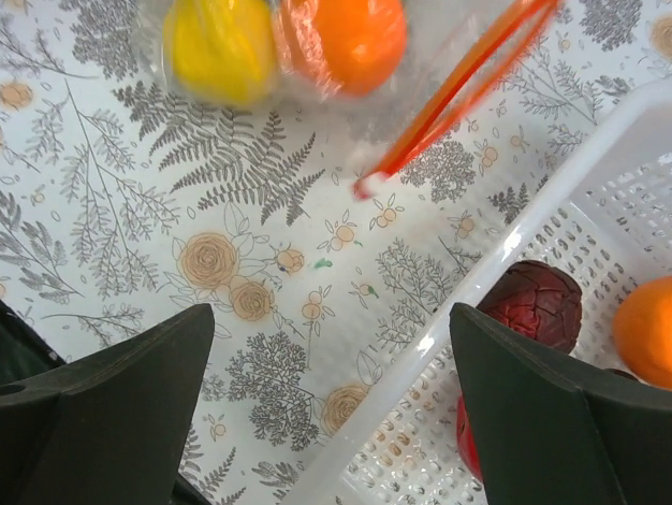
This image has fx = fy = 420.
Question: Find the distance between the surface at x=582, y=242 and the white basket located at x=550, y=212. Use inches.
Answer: about 5.5 in

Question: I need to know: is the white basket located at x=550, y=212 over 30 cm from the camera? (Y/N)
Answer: N

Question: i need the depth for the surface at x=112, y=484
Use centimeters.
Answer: about 8.1 cm

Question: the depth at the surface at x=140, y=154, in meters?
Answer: about 0.294 m

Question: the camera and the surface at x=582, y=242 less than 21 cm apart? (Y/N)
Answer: N

